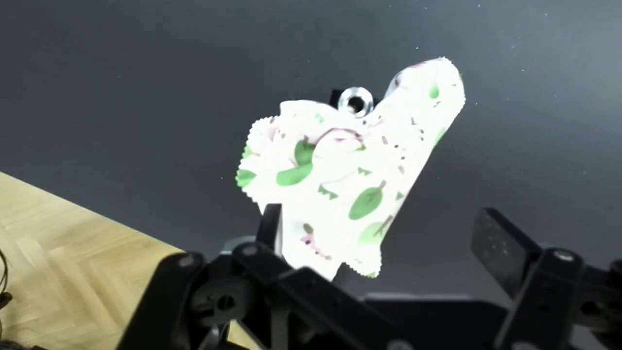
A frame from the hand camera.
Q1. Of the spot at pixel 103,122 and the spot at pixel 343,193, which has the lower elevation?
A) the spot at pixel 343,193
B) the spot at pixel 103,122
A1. B)

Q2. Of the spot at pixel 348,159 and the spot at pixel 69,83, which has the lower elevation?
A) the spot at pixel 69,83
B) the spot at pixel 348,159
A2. A)

